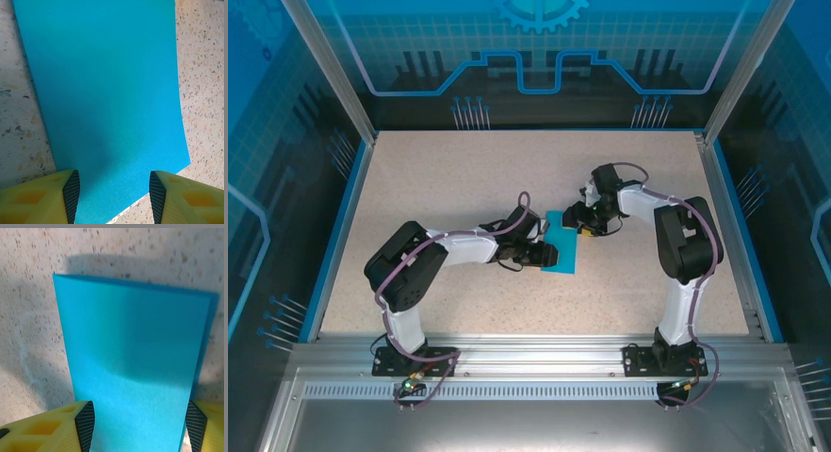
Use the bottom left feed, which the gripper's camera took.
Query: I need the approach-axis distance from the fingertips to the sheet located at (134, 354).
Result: About 20mm along the axis.
